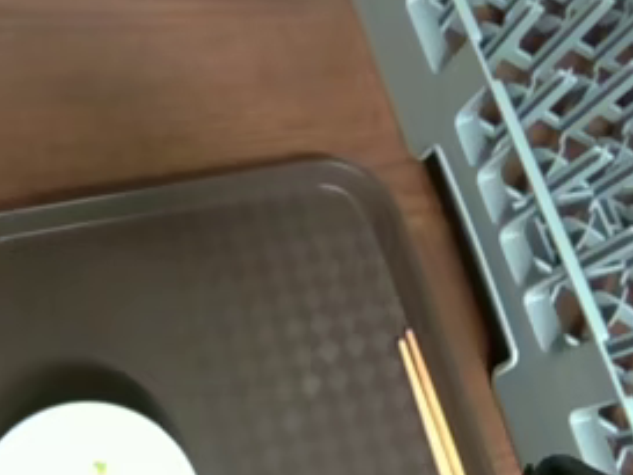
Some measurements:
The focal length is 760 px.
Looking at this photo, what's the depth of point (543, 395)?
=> 46 centimeters
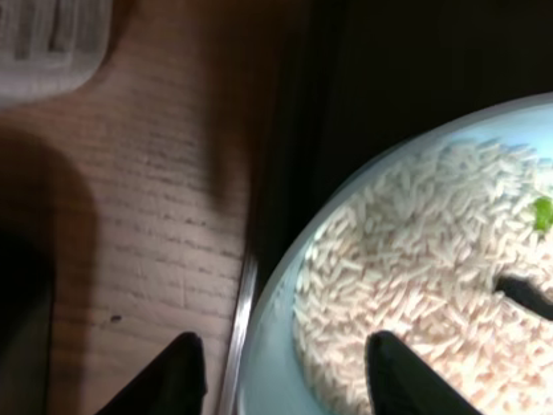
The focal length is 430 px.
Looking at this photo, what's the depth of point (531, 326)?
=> 11 centimeters
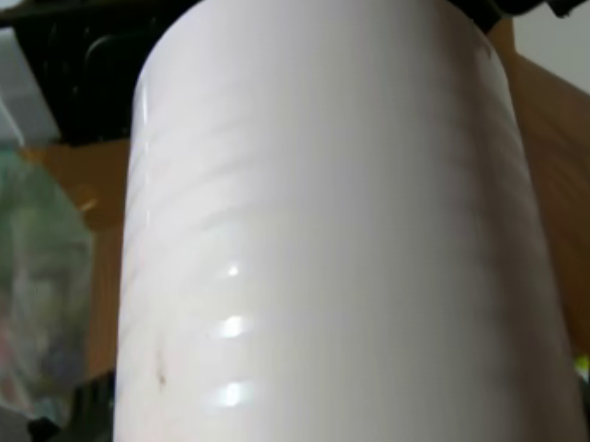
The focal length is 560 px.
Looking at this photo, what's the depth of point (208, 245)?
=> 8 centimeters
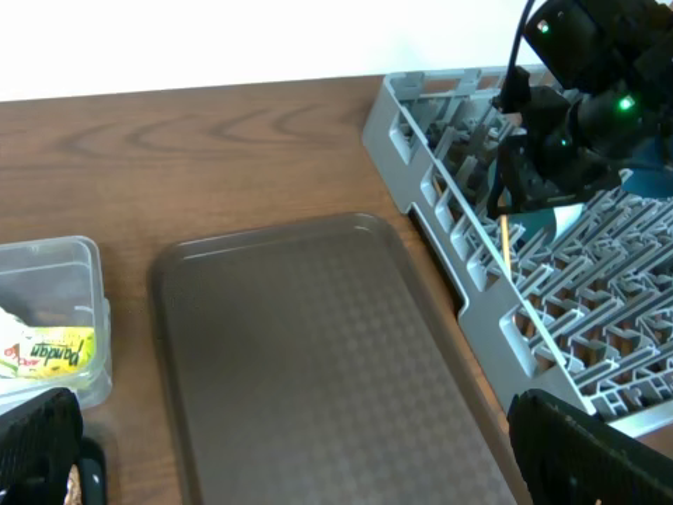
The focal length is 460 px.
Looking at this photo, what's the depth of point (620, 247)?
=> 61 centimeters
